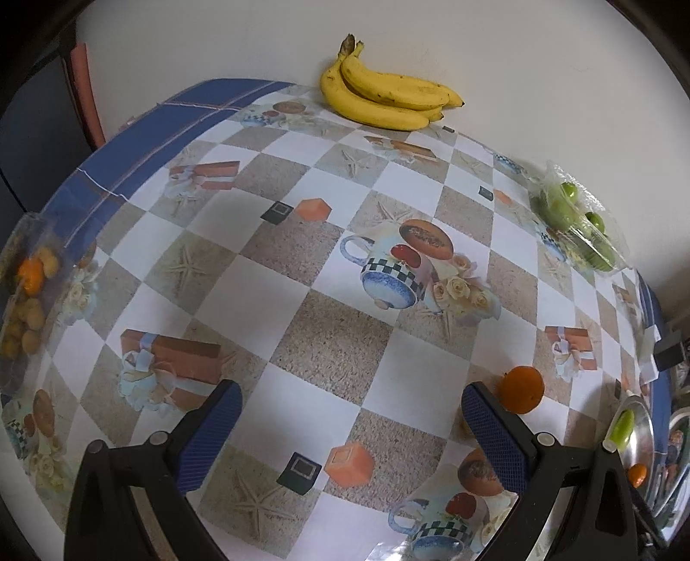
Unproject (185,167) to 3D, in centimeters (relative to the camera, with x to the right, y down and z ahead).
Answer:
(-19.1, -15.9, 23.4)

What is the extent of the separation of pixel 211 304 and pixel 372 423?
0.458 ft

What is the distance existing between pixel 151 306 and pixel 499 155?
0.516m

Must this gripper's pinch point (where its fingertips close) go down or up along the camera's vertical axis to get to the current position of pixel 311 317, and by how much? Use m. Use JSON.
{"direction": "up", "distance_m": 0.025}

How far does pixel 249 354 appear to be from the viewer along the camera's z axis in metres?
0.165

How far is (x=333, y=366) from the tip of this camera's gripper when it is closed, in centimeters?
4.2

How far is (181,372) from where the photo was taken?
5.95 inches

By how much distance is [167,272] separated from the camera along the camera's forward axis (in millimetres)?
179

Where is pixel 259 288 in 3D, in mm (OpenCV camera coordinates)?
(-66, -12, 186)

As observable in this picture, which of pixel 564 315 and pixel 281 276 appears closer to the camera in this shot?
pixel 281 276

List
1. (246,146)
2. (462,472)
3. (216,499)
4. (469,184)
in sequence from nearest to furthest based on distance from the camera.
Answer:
(216,499) → (462,472) → (246,146) → (469,184)

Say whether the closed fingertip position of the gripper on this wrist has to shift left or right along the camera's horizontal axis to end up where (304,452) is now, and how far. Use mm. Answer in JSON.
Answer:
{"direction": "left", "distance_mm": 28}

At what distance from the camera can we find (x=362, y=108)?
0.954ft

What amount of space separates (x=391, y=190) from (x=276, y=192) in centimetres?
11.3

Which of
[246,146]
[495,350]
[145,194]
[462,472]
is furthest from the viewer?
[246,146]

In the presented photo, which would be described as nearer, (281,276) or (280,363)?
(280,363)

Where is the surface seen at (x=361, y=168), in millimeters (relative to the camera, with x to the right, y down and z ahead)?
(12, -144, 257)

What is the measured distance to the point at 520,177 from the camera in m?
0.327

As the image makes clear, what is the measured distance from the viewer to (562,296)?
22.9 centimetres

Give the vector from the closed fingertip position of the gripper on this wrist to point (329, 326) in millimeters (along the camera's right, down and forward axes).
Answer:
(-14, -19, 51)

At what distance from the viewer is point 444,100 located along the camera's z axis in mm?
277

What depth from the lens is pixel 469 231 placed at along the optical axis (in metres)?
0.242

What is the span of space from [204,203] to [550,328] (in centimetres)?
36.1

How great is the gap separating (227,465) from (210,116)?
1.458 feet

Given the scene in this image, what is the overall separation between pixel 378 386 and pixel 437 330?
6.3 centimetres

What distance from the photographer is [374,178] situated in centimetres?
25.2
